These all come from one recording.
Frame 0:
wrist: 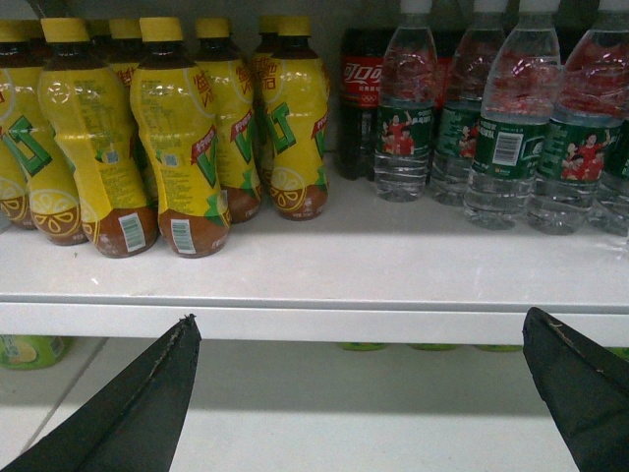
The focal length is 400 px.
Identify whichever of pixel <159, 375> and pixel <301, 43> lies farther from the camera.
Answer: pixel <301, 43>
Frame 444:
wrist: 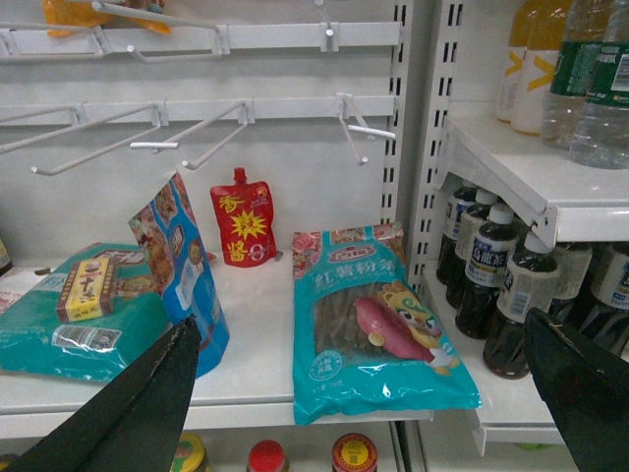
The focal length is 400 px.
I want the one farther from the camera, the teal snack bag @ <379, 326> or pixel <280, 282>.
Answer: pixel <280, 282>
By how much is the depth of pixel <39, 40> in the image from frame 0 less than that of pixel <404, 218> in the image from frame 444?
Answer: 432 mm
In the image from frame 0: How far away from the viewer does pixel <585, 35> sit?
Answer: 356 mm
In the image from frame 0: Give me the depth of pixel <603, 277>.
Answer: 358 mm
